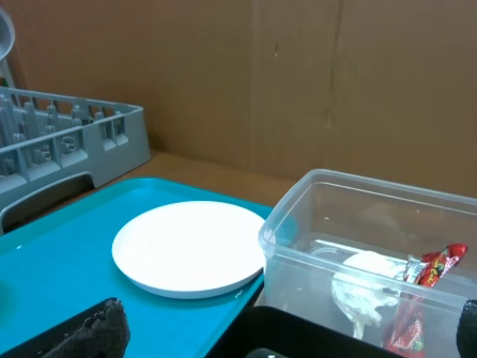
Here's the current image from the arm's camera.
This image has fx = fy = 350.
Distance the end effector must still advance to draw level with the teal plastic tray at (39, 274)? Round it.
23 cm
Where does the teal plastic tray sit, left or right, with respect to the gripper?
left
